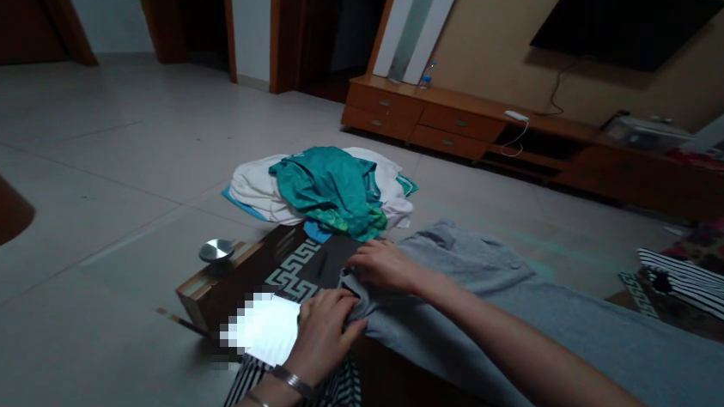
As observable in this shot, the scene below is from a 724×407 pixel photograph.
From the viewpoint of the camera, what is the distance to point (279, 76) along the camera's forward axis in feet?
7.491

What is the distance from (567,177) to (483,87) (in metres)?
0.989

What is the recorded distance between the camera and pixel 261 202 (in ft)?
1.897

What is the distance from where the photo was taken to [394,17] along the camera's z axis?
1.533 m

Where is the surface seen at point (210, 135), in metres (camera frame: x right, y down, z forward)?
(-0.939, -0.560, 1.627)

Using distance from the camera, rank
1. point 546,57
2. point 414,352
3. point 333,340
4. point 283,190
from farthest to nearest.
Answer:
point 546,57 > point 283,190 > point 414,352 > point 333,340

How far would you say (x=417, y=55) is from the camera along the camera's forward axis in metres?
1.654

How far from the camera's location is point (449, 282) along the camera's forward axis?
1.203ft

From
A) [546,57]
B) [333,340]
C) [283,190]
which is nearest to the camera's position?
[333,340]

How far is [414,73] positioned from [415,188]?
5.133 ft

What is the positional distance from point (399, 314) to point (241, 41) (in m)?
2.814

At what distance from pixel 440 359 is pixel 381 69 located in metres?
2.131

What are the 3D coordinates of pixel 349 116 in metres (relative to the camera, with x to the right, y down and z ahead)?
(-0.087, -0.786, 1.745)

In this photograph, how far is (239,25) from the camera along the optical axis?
6.312 feet

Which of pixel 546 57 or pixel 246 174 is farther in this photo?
pixel 546 57

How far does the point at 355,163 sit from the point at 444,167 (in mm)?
1331

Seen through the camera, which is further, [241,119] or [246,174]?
[241,119]

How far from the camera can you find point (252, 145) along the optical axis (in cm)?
166.1

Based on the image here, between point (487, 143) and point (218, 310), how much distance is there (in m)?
1.717

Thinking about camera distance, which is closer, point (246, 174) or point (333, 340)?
point (333, 340)

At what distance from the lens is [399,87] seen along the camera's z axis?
73.46 inches

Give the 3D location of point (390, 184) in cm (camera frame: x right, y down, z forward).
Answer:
(7.0, -6.2, 65.5)

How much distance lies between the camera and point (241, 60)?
7.221 feet
